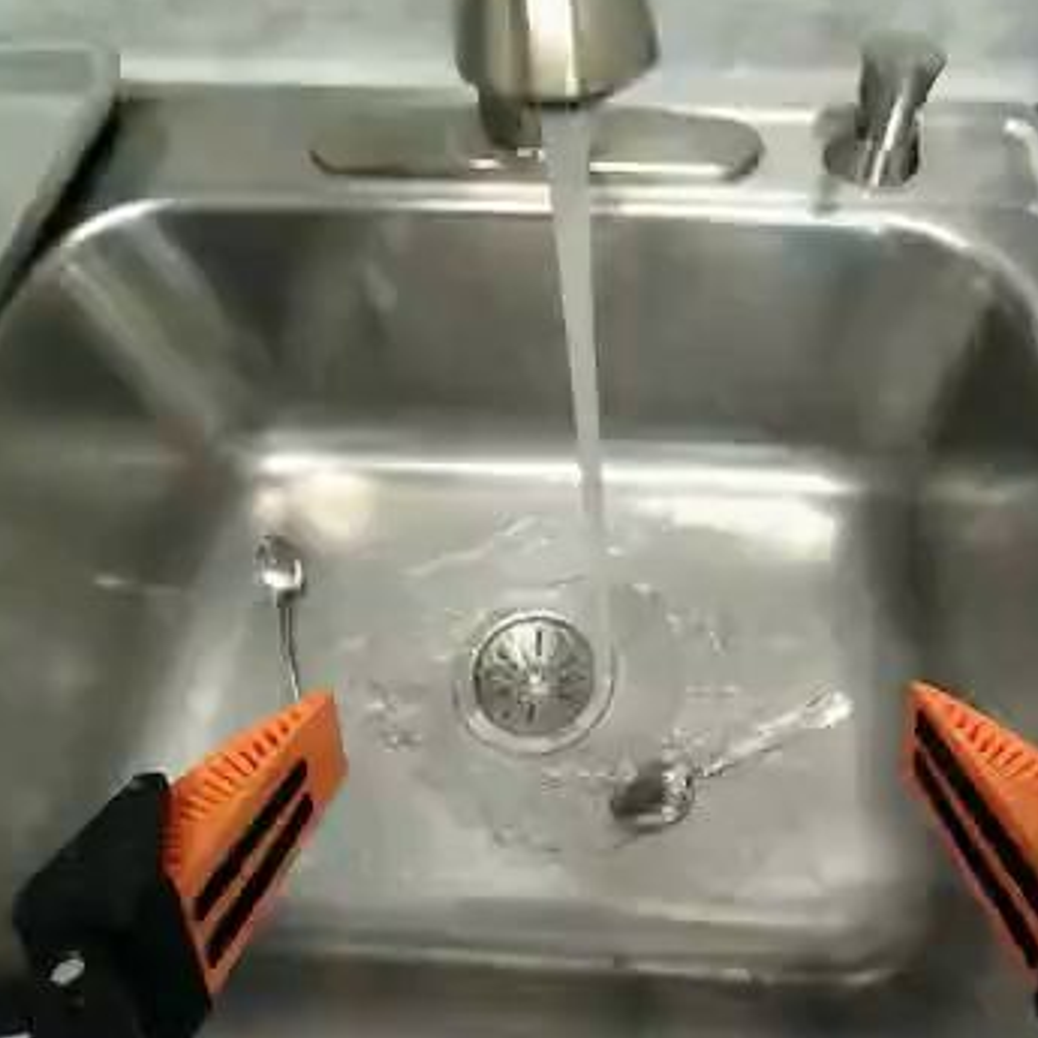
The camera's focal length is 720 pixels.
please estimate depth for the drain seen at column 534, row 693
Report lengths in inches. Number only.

19.9

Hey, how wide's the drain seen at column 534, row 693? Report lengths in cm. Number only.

10.0

